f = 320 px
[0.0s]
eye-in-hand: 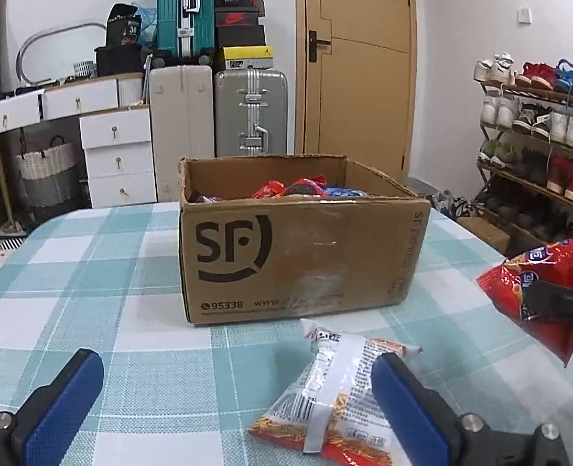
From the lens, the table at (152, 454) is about 15.9 centimeters away.
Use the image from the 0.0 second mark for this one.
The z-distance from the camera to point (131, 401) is 19.6 centimeters.
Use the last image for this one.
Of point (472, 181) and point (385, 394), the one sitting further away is point (472, 181).
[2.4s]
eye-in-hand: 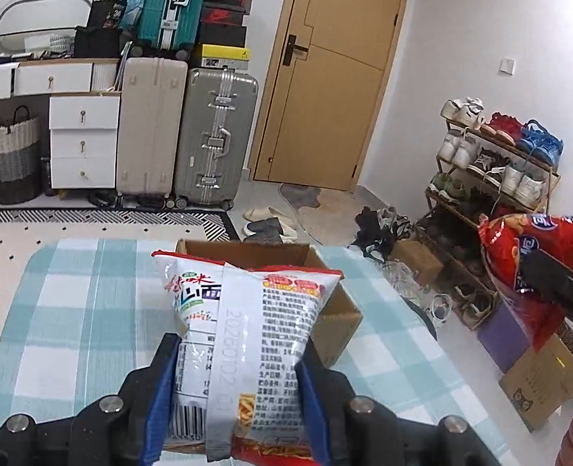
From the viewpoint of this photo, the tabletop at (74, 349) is 36.7 centimeters away.
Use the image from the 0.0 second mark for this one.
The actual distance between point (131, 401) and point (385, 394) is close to 19.3 centimeters.
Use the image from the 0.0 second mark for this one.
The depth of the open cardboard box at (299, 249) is 26.8 centimeters.
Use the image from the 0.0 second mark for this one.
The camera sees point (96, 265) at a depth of 36.5 centimeters.
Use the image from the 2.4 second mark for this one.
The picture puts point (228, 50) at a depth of 182.3 centimeters.
